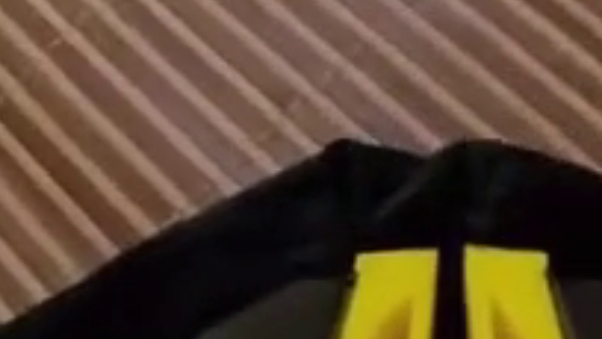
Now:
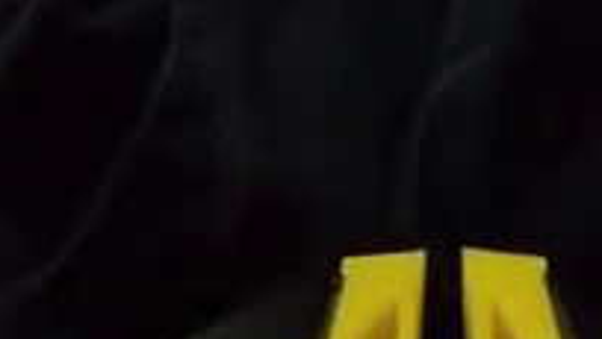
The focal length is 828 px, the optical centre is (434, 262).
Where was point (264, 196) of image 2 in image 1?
out of view
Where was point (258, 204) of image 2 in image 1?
out of view
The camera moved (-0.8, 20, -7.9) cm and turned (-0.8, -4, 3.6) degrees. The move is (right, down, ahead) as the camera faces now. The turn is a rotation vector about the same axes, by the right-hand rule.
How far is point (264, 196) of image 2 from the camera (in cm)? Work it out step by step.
In image 1: out of view, so can't triangulate
Depth ~ 26.0 cm
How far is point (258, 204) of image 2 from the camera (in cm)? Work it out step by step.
In image 1: out of view, so can't triangulate
Depth ~ 25.9 cm
